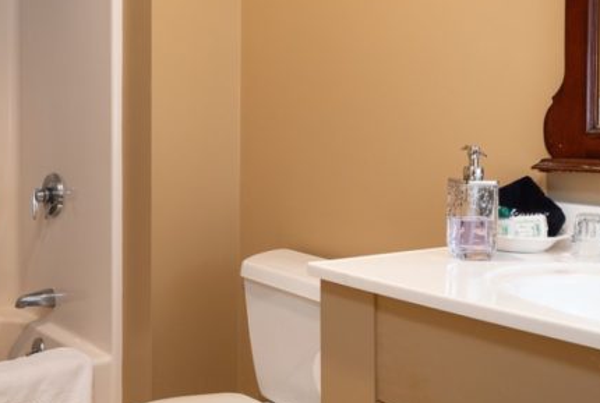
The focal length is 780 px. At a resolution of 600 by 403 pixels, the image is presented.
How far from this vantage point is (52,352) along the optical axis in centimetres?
226

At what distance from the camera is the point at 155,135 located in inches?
86.1

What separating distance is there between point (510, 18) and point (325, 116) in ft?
1.95

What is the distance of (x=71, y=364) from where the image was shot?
219 cm

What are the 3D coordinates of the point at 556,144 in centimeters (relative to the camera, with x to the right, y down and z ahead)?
(49, -11, 158)

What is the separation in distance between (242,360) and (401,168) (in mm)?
884

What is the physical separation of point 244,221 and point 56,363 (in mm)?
695

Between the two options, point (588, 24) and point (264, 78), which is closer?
point (588, 24)

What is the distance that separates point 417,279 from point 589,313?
0.98ft

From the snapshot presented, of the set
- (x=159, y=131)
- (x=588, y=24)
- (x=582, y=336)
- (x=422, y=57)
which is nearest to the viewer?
(x=582, y=336)

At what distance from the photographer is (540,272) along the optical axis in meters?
1.39

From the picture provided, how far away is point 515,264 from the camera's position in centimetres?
142

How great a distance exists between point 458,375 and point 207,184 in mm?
1320

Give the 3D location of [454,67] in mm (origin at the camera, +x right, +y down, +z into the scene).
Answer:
(342, -301, 1786)

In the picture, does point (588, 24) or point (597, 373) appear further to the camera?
point (588, 24)

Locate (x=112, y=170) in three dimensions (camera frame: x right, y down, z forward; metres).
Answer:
(-0.56, -0.09, 2.29)

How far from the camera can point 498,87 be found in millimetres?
1705

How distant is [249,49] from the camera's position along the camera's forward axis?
2359 mm

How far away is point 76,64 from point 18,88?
566 millimetres

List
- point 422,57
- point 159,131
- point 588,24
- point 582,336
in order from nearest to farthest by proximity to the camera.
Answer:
point 582,336 < point 588,24 < point 422,57 < point 159,131

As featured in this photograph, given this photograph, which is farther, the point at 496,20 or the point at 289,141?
the point at 289,141

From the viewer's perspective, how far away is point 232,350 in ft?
8.03

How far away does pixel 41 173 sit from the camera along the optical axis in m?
2.77
